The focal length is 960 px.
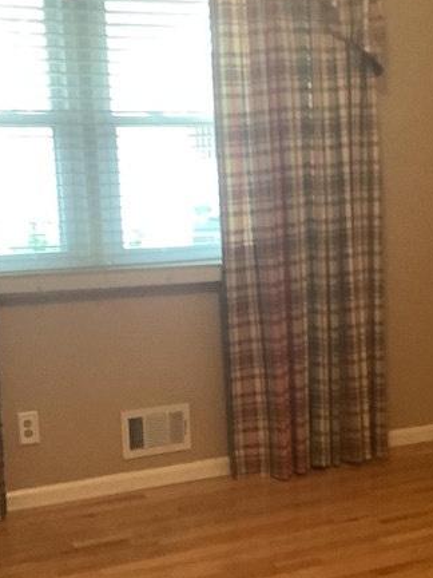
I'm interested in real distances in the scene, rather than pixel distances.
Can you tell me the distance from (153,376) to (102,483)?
46 cm

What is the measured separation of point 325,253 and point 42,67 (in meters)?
1.26

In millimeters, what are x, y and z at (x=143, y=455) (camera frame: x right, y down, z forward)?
(-286, 653, 3760)

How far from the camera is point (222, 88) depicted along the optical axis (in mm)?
3639

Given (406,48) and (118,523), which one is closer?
(118,523)

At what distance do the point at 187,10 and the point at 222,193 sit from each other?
694 mm

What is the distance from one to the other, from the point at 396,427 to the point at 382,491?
0.64m

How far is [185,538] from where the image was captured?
3.21m

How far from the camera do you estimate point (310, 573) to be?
2.86 m

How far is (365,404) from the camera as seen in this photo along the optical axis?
3929 mm

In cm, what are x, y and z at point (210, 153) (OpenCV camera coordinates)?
(-2, -52, 379)

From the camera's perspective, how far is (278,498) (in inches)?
141

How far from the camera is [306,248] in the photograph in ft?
12.6

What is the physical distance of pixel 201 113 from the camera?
3.76 metres

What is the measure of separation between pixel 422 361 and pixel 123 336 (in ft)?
4.55

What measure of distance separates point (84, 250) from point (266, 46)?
102 cm

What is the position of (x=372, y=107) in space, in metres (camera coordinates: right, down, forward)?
(0.62, -0.72, 3.91)

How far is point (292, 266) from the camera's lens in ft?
12.4

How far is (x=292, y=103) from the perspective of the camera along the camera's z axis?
12.2 feet
